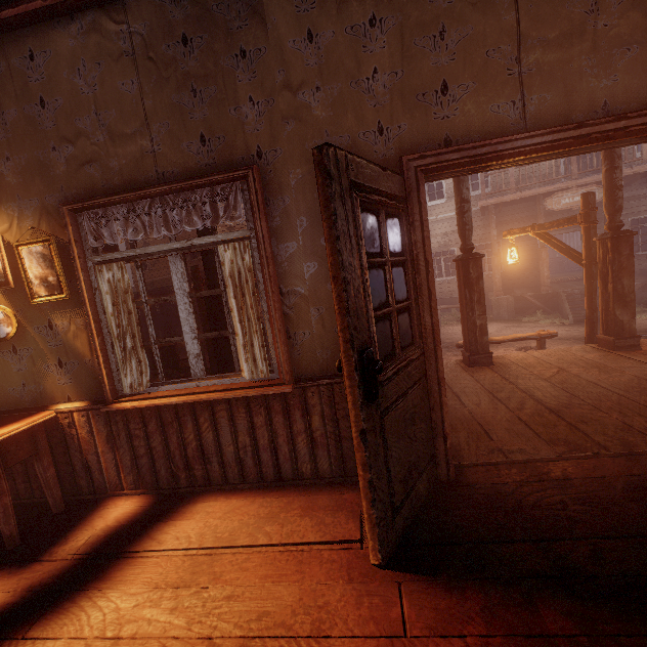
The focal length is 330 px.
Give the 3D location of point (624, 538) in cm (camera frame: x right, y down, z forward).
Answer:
(161, 115, 174)

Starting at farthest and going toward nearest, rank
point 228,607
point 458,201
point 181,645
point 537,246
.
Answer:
point 537,246 > point 458,201 > point 228,607 > point 181,645

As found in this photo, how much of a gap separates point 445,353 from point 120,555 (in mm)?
9043

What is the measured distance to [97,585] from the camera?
6.39 ft

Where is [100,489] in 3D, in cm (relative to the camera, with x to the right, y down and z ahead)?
(-195, 146, 287)

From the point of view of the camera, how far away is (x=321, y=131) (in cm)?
230

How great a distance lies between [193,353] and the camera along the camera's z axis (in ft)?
8.69

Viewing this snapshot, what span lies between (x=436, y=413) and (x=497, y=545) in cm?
82

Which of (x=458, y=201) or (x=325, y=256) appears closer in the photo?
(x=325, y=256)

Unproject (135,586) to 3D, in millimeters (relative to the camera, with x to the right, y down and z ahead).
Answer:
(-1093, 1529, 1901)

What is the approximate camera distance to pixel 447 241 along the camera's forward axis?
1662cm

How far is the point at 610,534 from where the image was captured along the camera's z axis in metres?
1.78

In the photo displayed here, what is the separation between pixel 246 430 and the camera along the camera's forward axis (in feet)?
8.65

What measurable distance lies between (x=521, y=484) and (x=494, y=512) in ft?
1.21

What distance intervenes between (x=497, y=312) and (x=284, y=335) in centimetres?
1350

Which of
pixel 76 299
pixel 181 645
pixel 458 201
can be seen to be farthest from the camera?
pixel 458 201

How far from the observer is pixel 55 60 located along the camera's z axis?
244 cm

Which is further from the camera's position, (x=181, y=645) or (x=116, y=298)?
(x=116, y=298)

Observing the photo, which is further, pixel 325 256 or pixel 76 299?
pixel 76 299

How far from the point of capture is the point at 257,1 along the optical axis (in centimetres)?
223

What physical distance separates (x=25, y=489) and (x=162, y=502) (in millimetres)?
1413

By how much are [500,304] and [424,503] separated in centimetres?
1327

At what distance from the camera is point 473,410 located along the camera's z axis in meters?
3.49
